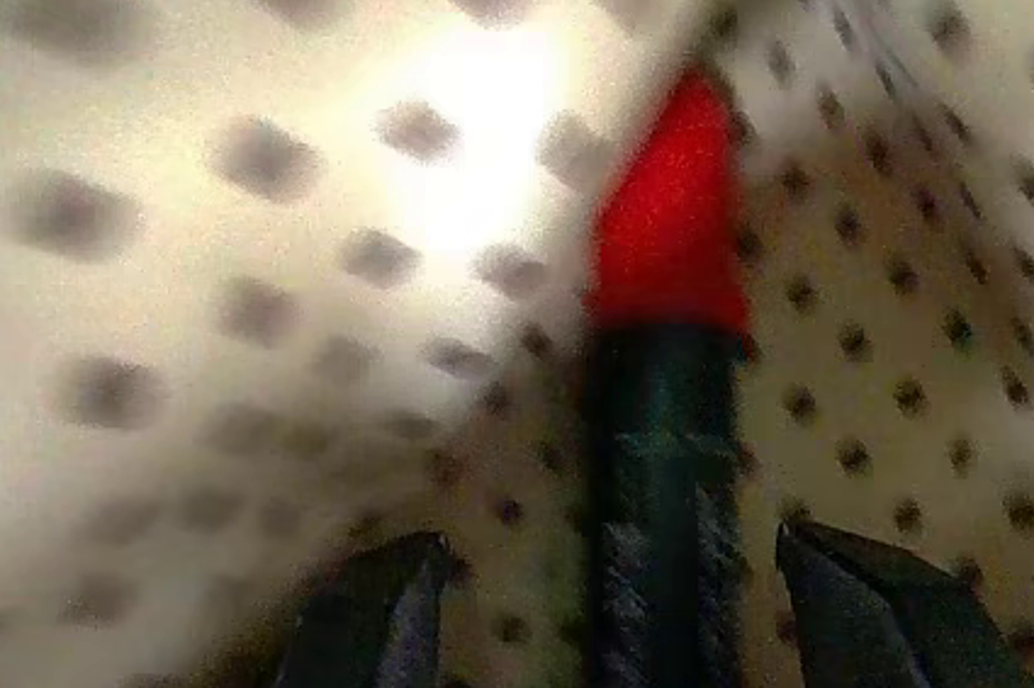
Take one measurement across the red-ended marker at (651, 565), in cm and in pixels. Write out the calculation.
True size ≈ 1.6 cm
Edges: (589, 565), (737, 567)
Apparent size = √((737 − 589)² + (567 − 565)²) = 148 px
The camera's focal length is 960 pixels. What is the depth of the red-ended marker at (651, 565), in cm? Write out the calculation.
Distance from the camera = focal length × true size ÷ apparent size = 960 × 1.6 ÷ 148 = 10.4 cm
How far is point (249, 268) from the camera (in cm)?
6.6
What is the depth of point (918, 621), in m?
0.075
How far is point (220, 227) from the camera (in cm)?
6.4
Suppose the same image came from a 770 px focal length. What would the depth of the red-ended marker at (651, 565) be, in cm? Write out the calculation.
Distance from the camera = focal length × true size ÷ apparent size = 770 × 1.6 ÷ 148 = 8.3 cm
